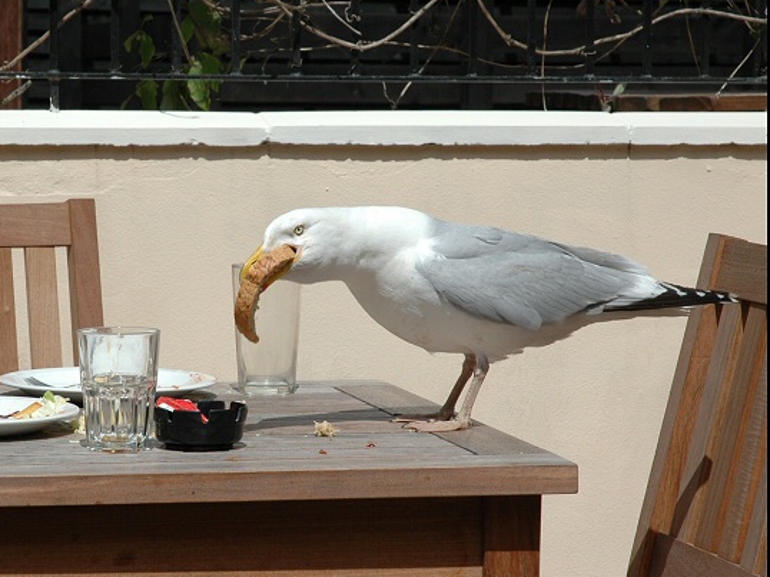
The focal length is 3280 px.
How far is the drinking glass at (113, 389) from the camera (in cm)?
348.6
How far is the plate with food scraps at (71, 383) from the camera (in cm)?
385.5
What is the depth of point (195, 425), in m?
3.455
